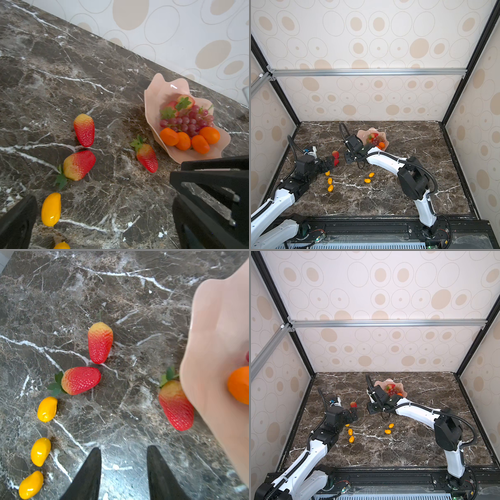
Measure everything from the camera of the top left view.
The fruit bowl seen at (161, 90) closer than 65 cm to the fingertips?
yes

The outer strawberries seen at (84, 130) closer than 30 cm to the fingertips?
yes

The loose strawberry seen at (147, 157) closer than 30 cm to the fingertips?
yes

